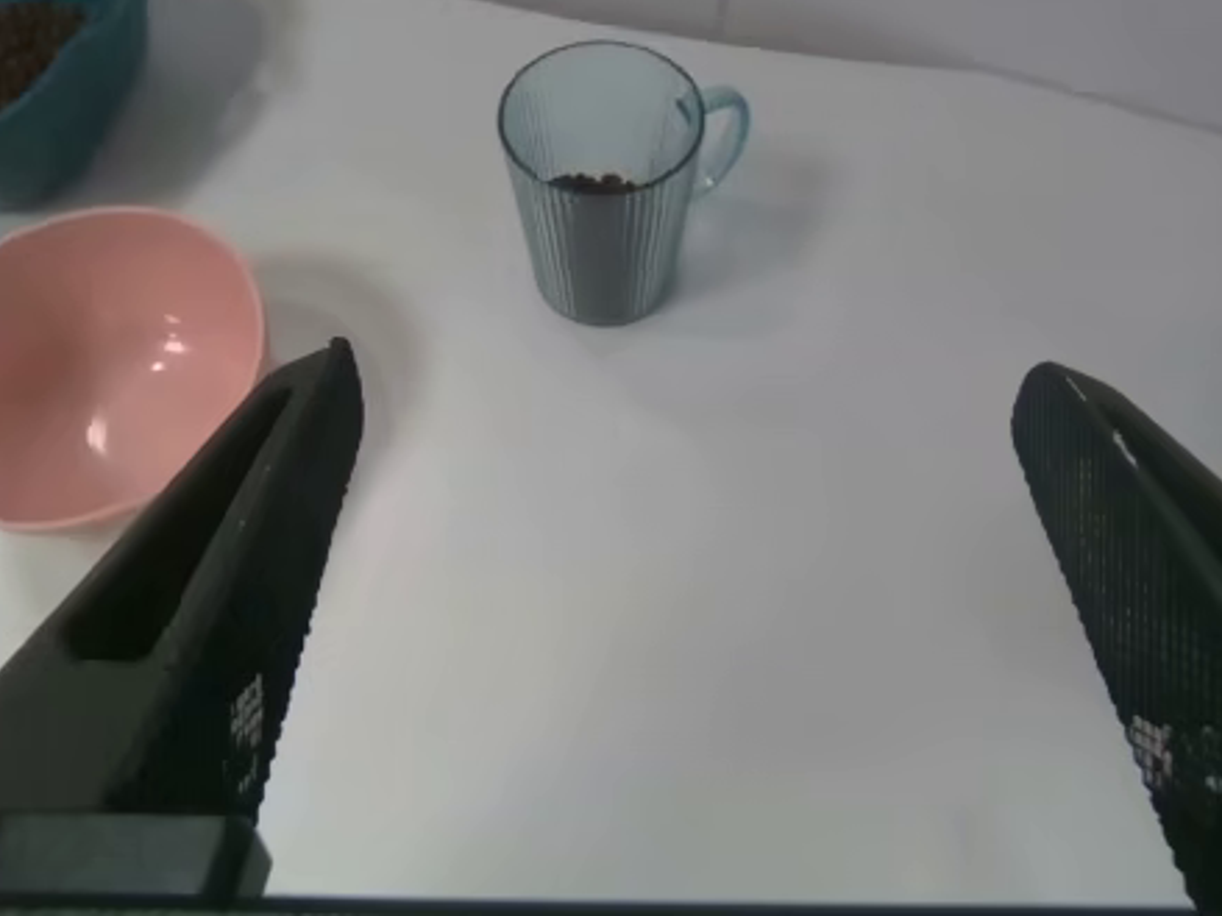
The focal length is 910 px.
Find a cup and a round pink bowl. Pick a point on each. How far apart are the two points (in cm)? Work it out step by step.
Cup: pixel (605, 109), depth ~ 40.9 cm
Round pink bowl: pixel (79, 354), depth ~ 41.6 cm
Gap across the image ~ 26.8 cm
Depth gap = 41.6 - 40.9 = 0.7 cm
Distance = sqrt(gap across the image**2 + depth gap**2) = sqrt(26.8**2 + 0.7**2) = 26.8 cm
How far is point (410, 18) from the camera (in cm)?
55.3
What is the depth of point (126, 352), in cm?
42.4
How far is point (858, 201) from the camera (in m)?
0.493
